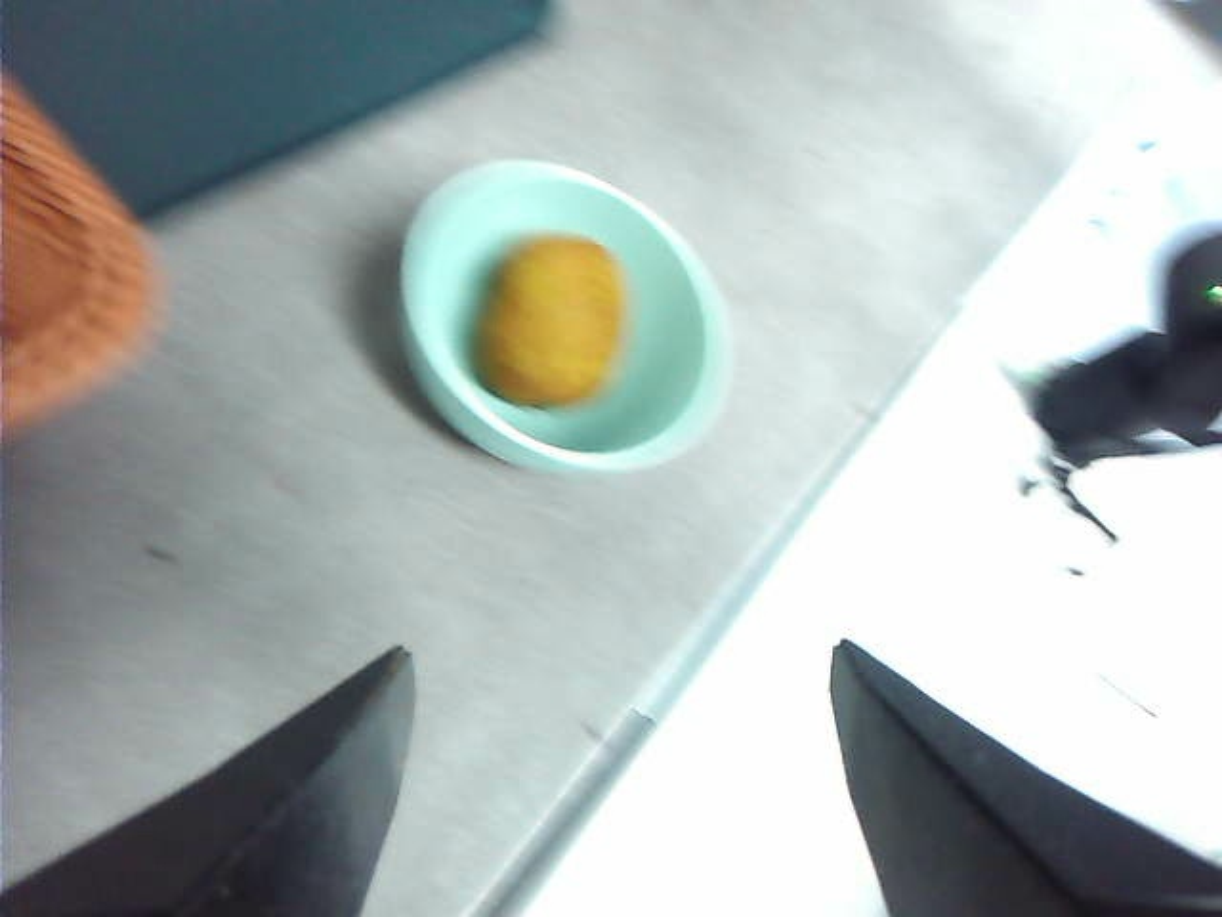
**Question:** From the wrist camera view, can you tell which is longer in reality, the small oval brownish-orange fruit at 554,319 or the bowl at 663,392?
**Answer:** The bowl.

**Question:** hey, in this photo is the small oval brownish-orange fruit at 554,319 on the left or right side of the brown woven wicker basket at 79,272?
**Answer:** Right.

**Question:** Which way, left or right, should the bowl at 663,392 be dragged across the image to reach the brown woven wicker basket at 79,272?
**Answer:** Left.

